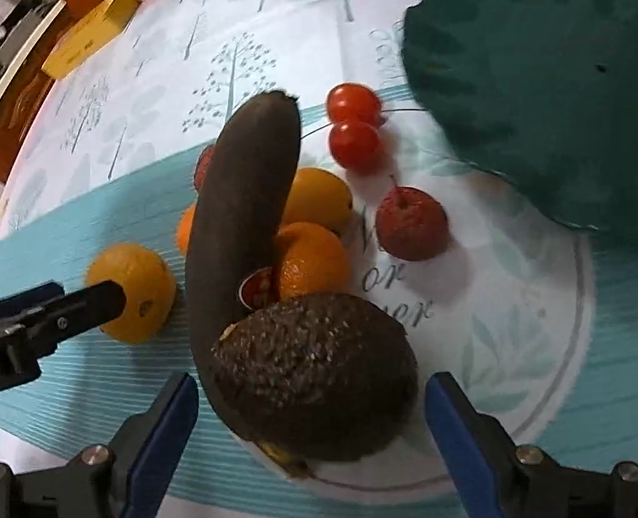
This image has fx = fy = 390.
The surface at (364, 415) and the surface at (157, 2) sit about 62 centimetres from each other.
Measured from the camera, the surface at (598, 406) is 12 centimetres away.
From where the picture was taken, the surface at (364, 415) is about 11 centimetres away.
